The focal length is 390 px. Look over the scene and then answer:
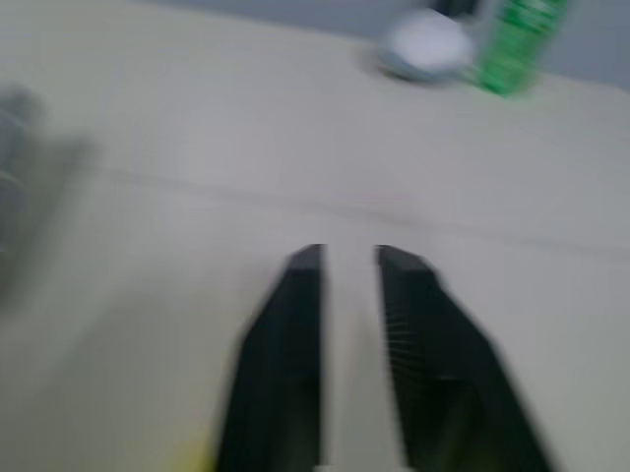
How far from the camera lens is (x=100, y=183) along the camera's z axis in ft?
0.692

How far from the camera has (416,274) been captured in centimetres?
7.9

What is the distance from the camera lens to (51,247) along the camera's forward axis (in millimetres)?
174

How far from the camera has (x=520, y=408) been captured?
6.4 centimetres

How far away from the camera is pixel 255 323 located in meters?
0.072

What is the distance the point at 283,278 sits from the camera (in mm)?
80

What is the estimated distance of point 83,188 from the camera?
206 millimetres

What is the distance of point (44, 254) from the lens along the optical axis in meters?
0.170

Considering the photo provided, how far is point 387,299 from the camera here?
0.082 meters
